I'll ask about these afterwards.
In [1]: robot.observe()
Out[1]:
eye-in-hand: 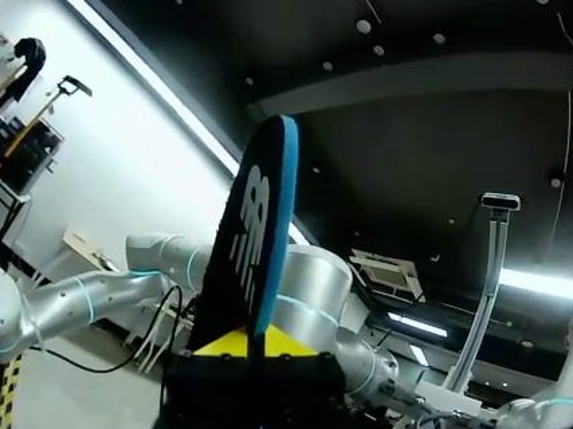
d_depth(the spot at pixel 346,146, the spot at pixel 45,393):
216 cm.
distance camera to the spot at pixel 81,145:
224 cm.
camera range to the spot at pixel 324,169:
361 cm.
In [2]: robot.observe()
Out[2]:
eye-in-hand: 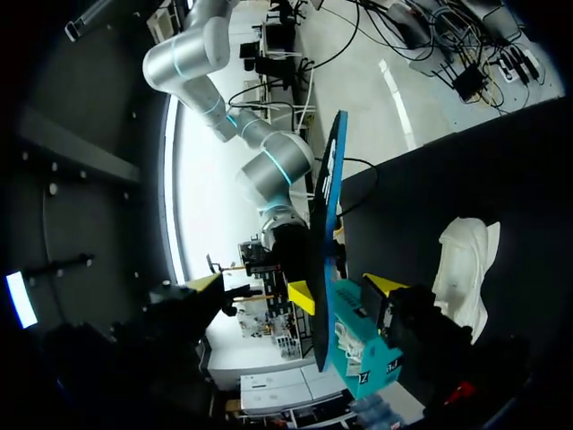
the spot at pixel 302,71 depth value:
259 cm.
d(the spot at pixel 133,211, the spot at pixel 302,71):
370 cm.
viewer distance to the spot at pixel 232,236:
297 cm.
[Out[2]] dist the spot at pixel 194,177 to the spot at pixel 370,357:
325 cm.
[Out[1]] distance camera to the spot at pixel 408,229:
357 cm.
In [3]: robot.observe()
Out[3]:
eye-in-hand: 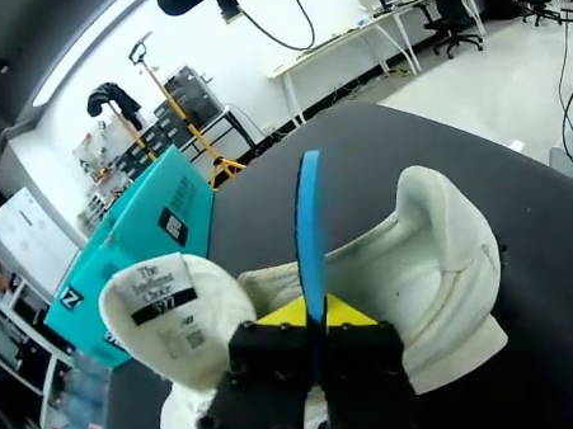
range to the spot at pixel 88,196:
273 cm.
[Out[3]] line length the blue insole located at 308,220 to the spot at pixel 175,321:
9 cm.
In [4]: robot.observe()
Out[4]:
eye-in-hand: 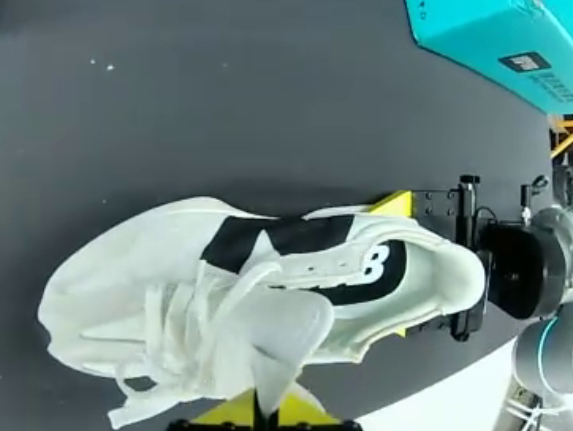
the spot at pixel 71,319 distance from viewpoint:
16 cm.
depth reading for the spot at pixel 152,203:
22 cm.
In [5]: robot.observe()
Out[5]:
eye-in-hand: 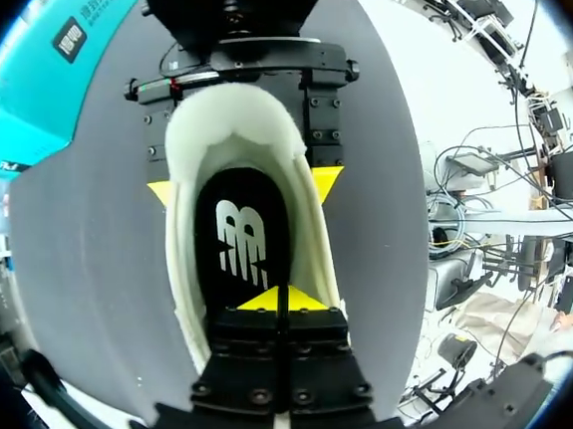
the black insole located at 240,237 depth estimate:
13 cm.
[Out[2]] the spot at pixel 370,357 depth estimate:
32 cm.
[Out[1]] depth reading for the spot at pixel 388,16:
166 cm.
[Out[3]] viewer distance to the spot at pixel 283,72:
245 cm.
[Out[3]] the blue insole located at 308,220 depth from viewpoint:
9 cm.
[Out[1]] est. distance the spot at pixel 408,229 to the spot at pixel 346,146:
143 cm.
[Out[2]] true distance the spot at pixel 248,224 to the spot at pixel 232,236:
34 cm.
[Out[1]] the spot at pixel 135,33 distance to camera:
216 cm.
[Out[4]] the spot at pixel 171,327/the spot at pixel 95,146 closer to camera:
The spot at pixel 171,327.
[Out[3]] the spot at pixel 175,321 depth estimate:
12 cm.
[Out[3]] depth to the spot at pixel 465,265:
9 cm.
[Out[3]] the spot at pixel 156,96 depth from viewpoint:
251 cm.
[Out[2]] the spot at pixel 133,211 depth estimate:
230 cm.
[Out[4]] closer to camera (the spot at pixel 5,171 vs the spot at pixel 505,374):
The spot at pixel 5,171.
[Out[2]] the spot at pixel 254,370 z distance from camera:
236 cm.
